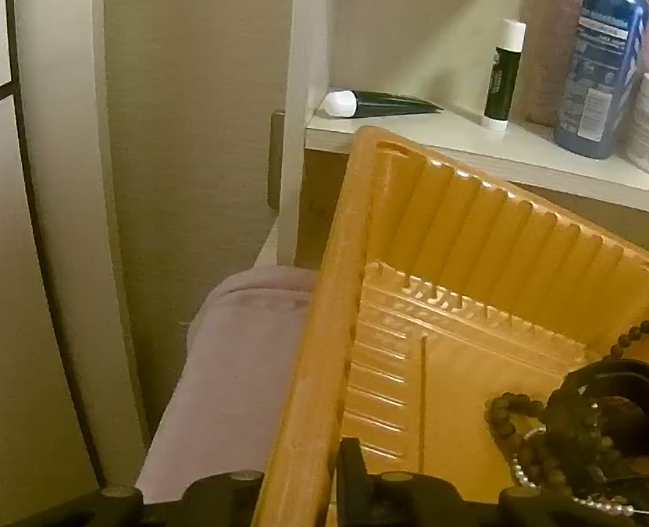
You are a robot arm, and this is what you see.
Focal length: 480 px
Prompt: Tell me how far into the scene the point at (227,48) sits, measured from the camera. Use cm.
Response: 33.8

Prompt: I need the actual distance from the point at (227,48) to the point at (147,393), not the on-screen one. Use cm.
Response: 32.0

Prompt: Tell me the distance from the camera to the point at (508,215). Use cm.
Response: 25.6

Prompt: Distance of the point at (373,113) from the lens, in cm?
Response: 30.3

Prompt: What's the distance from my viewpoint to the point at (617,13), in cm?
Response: 25.3

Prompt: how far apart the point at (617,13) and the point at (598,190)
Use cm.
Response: 11.1

